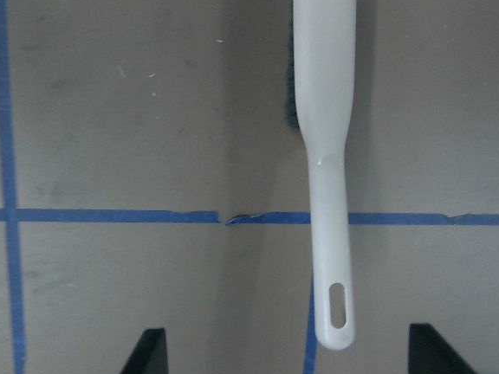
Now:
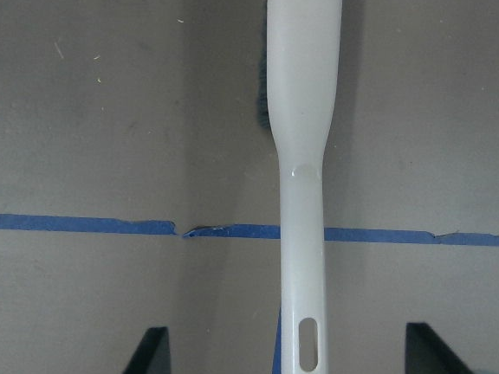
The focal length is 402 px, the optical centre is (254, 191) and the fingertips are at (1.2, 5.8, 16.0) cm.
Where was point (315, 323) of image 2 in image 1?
[343, 288]
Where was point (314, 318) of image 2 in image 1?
[342, 283]
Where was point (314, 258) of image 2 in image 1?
[341, 234]
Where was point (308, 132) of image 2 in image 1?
[331, 128]
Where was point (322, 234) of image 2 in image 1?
[347, 216]
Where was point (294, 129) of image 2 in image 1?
[320, 125]
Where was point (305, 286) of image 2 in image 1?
[333, 257]
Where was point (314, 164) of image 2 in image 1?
[338, 154]
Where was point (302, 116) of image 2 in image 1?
[326, 114]
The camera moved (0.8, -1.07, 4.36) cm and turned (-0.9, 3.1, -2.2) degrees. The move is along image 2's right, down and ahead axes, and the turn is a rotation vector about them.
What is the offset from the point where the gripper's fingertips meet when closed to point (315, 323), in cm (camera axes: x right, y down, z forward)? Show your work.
Same point in image 1: (343, 288)
Lens distortion: small
Corrected for the turn = (343, 288) rotated by (0.9, -3.1, 2.2) degrees = (317, 283)
Shift in y = 283 − 323 = -40 px
Pixels from centre = 283 − 191 = 92 px
Depth = (focal length × move down − pixels from centre × move ahead) / shift = (402 × (-1.07) − 92 × 4.36) / (-40) = (-430.14 − 401.12) / (-40) = -831.26 / (-40) = 20.8 cm
Right of the camera = (x − centre x) × depth / focal length = (315 − 254) × 20.8 / 402 = 3.2 cm
Down from the camera = (y − centre y) × depth / focal length = (323 − 191) × 20.8 / 402 = 6.8 cm
Offset = (right, down, depth) − fingertips = (3.2, 6.8, 20.8) − (1.2, 5.8, 16.0) = (2.0, 1.0, 4.8) cm
If I closed now, would that point be between the fingertips? no
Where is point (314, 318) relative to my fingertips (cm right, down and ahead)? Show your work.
Same point in image 1: (342, 283)
Lens distortion: small
Corrected for the turn = (342, 283) rotated by (0.9, -3.1, 2.2) degrees = (316, 278)
Shift in y = 278 − 318 = -40 px
Pixels from centre = 278 − 191 = 87 px
Depth = (focal length × move down − pixels from centre × move ahead) / shift = (402 × (-1.07) − 87 × 4.36) / (-40) = (-430.14 − 379.32) / (-40) = -809.46 / (-40) = 20.2 cm
Right of the camera = (x − centre x) × depth / focal length = (314 − 254) × 20.2 / 402 = 3.0 cm
Down from the camera = (y − centre y) × depth / focal length = (318 − 191) × 20.2 / 402 = 6.4 cm
Offset = (right, down, depth) − fingertips = (3.0, 6.4, 20.2) − (1.2, 5.8, 16.0) = (1.8, 0.6, 4.2) cm
If I closed now, would that point be between the fingertips? no
